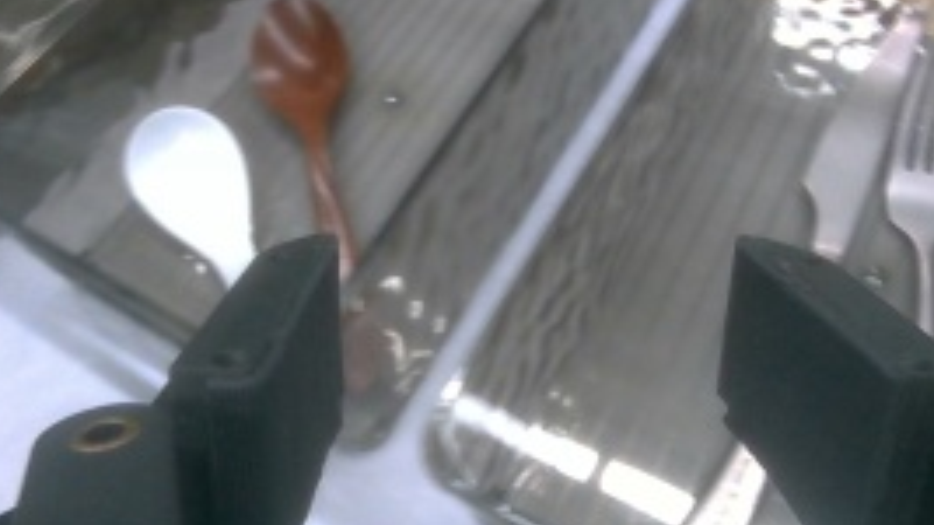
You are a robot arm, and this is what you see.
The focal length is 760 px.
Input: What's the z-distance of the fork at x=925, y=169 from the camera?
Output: Approx. 10.2 inches
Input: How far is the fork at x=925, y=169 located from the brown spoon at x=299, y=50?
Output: Approx. 9.3 inches
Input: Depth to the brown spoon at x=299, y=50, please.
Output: Approx. 12.2 inches
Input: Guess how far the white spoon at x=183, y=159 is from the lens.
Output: Approx. 11.4 inches
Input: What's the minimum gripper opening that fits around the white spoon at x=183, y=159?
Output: Approx. 1.6 inches
